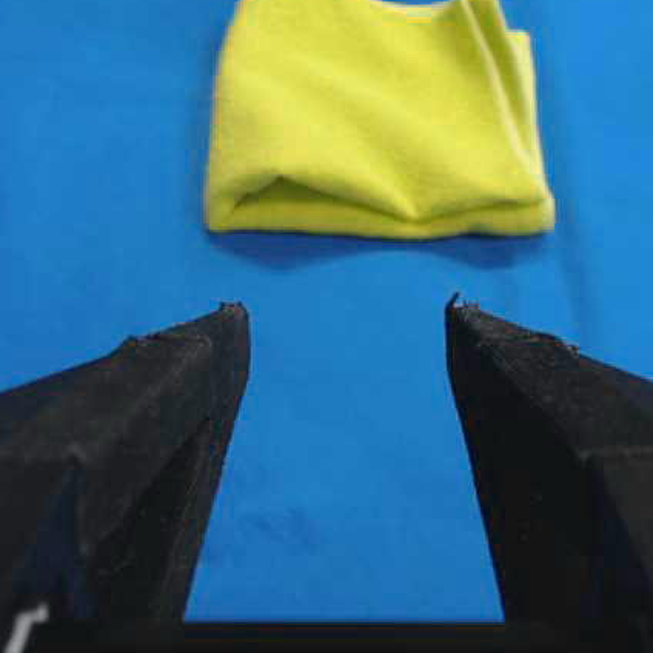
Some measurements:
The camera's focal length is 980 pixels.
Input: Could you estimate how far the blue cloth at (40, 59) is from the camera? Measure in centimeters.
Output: about 47.4 centimeters
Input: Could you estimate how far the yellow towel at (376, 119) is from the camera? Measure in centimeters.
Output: about 42.2 centimeters
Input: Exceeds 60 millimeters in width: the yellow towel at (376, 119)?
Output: yes
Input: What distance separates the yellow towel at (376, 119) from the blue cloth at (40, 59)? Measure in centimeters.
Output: about 17.3 centimeters
